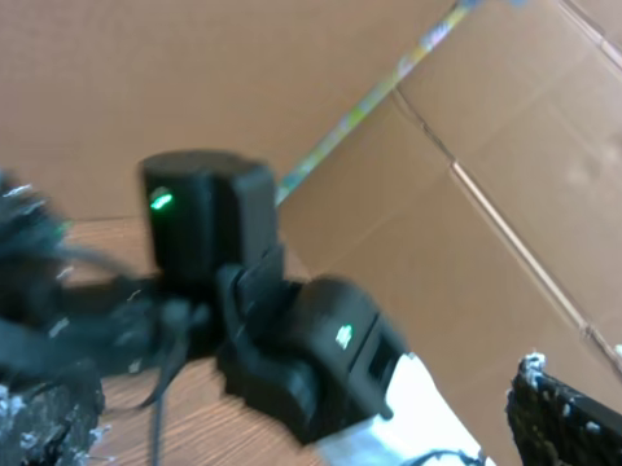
The real-world distance between point <337, 335> and point <122, 52> is approximately 18.4 in.
The segment joining point <342, 234> and point <324, 251> has a length of 2.7 in.
From the camera's viewpoint, the farther of point <22, 278> and point <46, 108> is point <46, 108>.
Relative to the camera, point <337, 335> sits at a depth of 8.4 in.
Along the camera's viewing axis, point <342, 234> is 40.0 in out.
Point <122, 52> appears at a camera distance of 20.0 in.
Comparing point <324, 251> and point <476, 207>, the more distant object is point <324, 251>.
The distance separating point <476, 207> and point <46, 108> is roughly 28.9 in.
